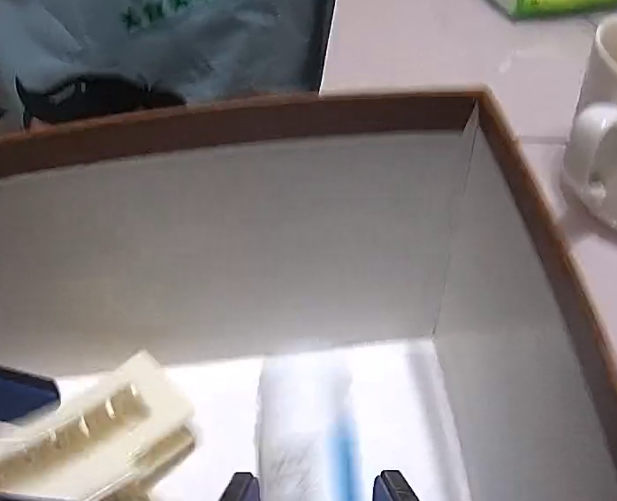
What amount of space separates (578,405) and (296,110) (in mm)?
98

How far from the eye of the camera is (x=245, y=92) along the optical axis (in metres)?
0.205

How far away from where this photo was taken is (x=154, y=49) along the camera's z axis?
0.188 metres

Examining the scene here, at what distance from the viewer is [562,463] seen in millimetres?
132

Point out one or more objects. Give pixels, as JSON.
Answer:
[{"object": "white plastic-wrapped roll", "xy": [300, 467]}]

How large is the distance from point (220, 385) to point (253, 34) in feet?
0.417

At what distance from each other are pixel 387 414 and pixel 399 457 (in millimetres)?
17

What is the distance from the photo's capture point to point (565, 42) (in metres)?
0.412

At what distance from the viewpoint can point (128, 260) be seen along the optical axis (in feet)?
0.654

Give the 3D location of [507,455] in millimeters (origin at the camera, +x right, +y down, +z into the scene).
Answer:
(55, 55, 170)

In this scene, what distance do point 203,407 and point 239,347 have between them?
0.026 m

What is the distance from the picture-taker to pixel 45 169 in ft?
0.555

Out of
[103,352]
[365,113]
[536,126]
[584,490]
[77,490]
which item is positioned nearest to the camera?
[584,490]

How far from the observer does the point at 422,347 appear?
0.249m

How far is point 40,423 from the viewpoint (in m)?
0.205

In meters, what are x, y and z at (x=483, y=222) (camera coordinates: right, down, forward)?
(0.048, -0.008, 0.177)

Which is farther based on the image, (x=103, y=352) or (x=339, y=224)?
(x=103, y=352)

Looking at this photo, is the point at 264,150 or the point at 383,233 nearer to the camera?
the point at 264,150
